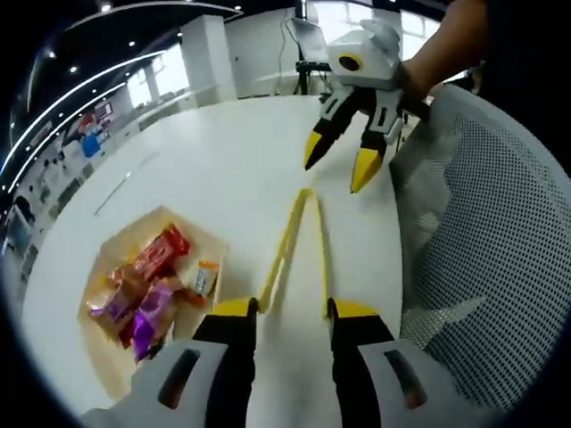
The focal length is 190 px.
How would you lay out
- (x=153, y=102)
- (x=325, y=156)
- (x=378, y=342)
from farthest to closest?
(x=153, y=102)
(x=325, y=156)
(x=378, y=342)

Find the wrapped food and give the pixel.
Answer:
(146, 289)

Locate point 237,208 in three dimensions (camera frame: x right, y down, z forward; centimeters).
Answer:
(-6.4, -1.1, 22.0)

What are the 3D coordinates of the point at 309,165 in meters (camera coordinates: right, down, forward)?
(0.022, -0.065, 0.230)

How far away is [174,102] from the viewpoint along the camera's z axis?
6.623 ft

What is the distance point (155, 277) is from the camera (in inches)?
5.37

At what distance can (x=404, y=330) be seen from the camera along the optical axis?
112 millimetres

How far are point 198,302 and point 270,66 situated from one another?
15.425 ft

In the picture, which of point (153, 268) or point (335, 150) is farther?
point (335, 150)

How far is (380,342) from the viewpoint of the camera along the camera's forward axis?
61mm

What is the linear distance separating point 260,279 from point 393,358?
124mm

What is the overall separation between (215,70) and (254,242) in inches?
163.59

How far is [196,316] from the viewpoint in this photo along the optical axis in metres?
0.125

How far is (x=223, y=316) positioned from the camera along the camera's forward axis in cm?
8.1

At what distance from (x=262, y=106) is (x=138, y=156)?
46.2 centimetres

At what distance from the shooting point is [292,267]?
161 millimetres

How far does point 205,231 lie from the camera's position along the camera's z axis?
153 mm

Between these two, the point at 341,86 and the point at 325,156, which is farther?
the point at 325,156
